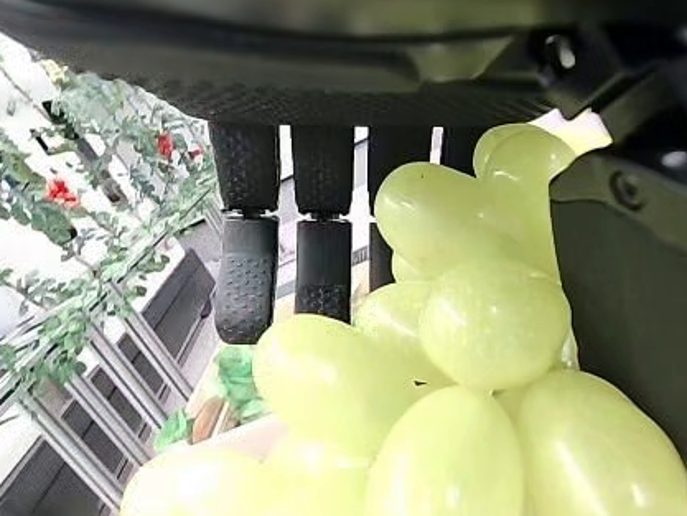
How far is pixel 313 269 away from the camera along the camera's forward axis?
5.51 inches

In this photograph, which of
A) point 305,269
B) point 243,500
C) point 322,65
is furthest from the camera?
point 305,269

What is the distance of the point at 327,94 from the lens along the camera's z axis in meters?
0.077

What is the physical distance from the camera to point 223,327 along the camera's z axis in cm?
13.4

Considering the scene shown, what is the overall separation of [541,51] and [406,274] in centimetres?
6.3

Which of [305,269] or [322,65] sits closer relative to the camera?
[322,65]

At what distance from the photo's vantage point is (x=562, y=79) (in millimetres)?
64

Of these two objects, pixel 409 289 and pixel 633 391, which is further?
pixel 409 289

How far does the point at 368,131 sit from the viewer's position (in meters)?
0.130

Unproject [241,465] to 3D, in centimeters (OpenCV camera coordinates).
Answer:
(-1.8, 3.7, 8.8)

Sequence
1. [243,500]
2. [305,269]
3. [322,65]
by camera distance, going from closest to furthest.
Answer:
[322,65] → [243,500] → [305,269]

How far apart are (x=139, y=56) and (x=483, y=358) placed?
0.202ft

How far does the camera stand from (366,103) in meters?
0.078

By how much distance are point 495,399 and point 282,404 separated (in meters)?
0.036

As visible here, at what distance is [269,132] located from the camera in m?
0.124

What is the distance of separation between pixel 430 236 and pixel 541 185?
23 millimetres

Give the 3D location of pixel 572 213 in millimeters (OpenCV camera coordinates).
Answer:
(34, -7, 74)

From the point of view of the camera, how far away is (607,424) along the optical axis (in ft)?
0.232

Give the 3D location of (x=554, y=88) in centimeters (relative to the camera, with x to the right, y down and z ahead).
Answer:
(2.7, -2.2, 6.6)

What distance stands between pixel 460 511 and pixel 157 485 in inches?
2.20

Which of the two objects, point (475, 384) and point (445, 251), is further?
point (445, 251)

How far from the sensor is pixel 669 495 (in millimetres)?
68

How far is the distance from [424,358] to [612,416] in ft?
0.098
